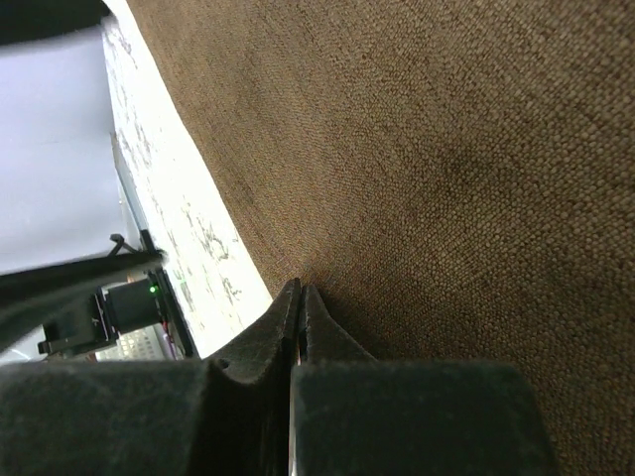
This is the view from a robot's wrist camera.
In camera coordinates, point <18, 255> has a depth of 0.723 m.
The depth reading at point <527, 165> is 0.069 m.
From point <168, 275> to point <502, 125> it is 0.457 m.
